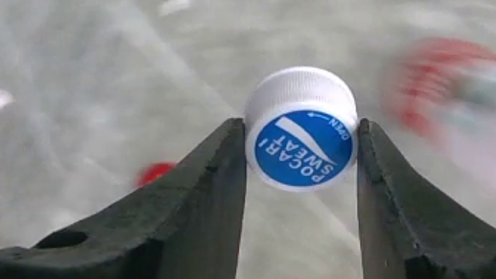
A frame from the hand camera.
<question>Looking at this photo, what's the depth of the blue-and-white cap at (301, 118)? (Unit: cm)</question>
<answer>Maybe 13.6 centimetres.</answer>
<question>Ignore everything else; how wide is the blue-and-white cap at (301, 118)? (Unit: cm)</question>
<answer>Roughly 2.6 centimetres.</answer>
